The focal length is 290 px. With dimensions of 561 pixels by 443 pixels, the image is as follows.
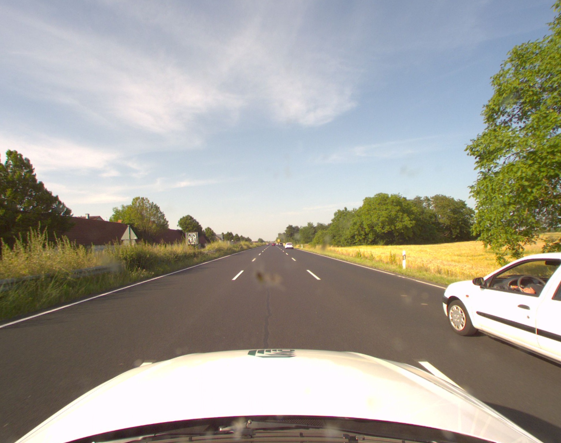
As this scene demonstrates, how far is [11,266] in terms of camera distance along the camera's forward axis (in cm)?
736

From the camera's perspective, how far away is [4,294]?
6.55 m

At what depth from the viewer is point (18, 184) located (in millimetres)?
26634

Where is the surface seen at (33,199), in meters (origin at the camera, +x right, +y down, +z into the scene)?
(-23.98, -2.11, 26.98)

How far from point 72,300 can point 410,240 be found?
64.8m

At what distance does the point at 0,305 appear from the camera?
19.4ft

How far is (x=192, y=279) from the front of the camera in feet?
37.8

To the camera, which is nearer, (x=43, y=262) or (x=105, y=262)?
(x=43, y=262)

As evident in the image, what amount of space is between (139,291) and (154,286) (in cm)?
131

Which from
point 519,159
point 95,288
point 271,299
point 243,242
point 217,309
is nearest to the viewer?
point 217,309

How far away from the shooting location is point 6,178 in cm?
2652

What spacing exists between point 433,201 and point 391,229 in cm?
2566

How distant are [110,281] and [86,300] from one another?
2743 millimetres

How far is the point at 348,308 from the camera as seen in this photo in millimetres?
6436

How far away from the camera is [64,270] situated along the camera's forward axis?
8.42m

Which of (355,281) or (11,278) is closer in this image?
(11,278)

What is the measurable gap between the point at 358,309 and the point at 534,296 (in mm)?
3304

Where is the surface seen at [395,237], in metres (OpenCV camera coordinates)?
(23.74, 3.43, 60.76)

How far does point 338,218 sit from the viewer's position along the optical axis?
7929cm

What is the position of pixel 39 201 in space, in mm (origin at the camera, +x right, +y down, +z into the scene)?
(-24117, -1901, 27827)

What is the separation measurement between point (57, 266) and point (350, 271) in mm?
12086

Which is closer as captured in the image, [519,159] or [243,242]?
[519,159]

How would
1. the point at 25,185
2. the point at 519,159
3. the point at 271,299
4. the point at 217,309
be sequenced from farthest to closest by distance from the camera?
the point at 25,185 → the point at 519,159 → the point at 271,299 → the point at 217,309
